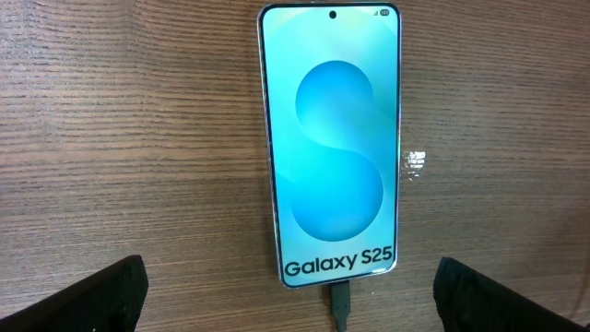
> Give the fingertip-relative position of the phone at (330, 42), gripper frame.
Right by 0.7 inches, then up by 2.5 inches, then forward by 3.2 inches
